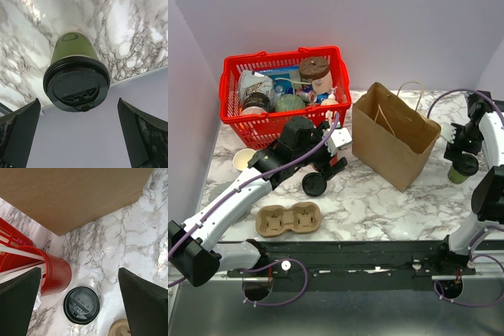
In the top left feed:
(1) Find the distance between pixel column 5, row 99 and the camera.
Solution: 35.1 cm
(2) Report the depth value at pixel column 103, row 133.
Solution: 34.1 cm
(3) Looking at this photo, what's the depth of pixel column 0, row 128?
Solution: 7.9 cm
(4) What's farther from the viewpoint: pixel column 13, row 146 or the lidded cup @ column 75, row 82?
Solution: the lidded cup @ column 75, row 82
